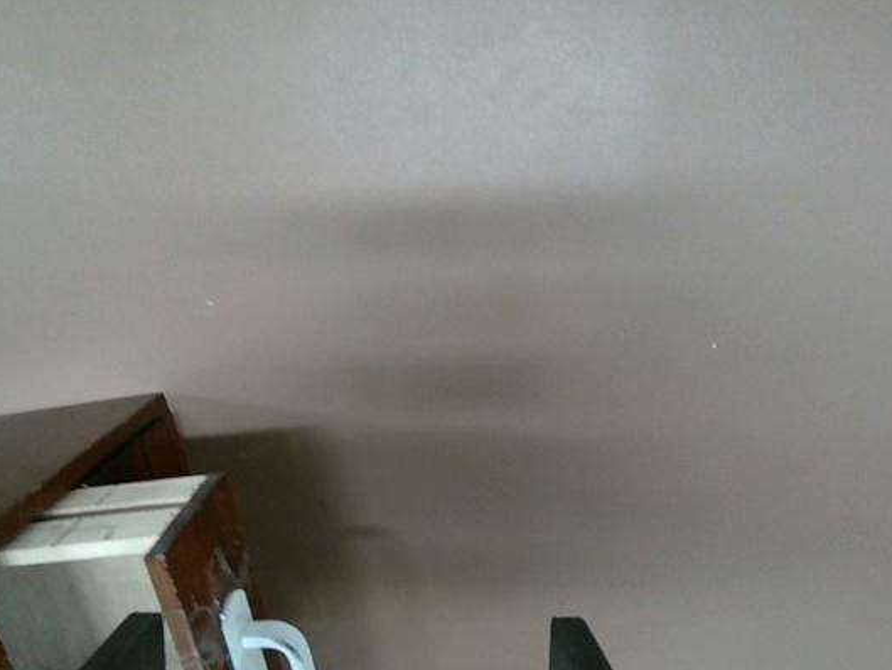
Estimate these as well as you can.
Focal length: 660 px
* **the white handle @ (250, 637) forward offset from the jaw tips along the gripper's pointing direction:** 16.0 centimeters
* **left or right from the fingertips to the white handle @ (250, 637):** Left
